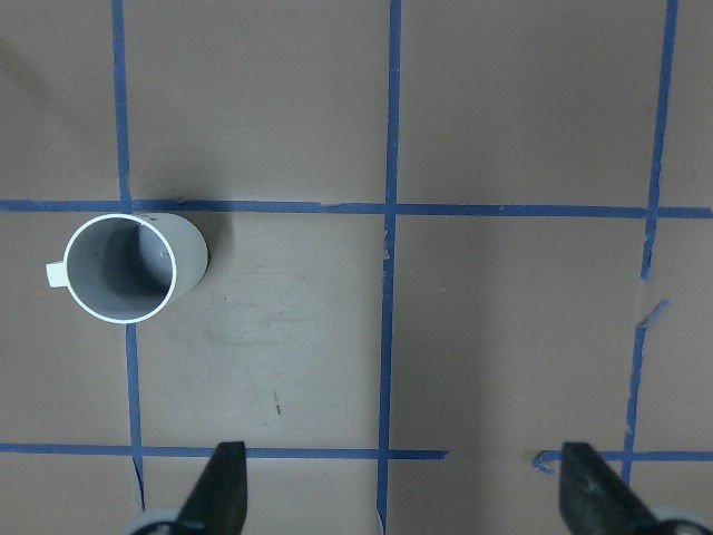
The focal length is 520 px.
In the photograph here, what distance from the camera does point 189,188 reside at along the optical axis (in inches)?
18.39

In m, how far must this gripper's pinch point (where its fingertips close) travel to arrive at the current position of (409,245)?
0.33

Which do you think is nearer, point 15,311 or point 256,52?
point 256,52

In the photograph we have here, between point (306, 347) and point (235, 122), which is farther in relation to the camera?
point (306, 347)

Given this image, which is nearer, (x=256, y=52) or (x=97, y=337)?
(x=256, y=52)

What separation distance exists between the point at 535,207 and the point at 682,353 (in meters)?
0.20

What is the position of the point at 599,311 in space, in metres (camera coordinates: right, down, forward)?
(0.225, 0.039, 0.484)

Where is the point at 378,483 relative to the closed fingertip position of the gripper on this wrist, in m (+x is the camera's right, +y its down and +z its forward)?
(0.006, 0.152, 0.348)

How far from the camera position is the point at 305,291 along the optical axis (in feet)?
1.58

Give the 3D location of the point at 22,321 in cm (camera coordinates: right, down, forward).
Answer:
(-31.6, 4.9, 48.3)

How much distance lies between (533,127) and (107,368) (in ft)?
1.48

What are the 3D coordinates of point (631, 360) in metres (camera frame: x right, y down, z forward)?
(0.258, 0.087, 0.491)

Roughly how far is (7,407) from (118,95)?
31.5 cm

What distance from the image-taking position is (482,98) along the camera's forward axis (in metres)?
0.46

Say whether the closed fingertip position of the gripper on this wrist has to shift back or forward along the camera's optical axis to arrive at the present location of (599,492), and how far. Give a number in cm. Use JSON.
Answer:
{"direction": "back", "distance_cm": 3.9}

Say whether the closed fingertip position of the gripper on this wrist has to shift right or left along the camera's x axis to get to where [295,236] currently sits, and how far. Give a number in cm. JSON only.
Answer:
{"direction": "left", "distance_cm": 7.1}

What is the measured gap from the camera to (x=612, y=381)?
49.4cm

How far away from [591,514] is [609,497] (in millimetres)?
12

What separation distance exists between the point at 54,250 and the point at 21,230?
0.03 meters

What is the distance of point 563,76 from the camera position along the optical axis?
454 mm

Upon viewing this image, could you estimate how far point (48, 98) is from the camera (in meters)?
0.45

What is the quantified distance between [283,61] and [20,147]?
0.812 feet

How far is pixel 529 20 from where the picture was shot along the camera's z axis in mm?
448

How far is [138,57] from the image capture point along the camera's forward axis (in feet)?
1.48

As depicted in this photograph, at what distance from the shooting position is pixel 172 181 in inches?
18.35
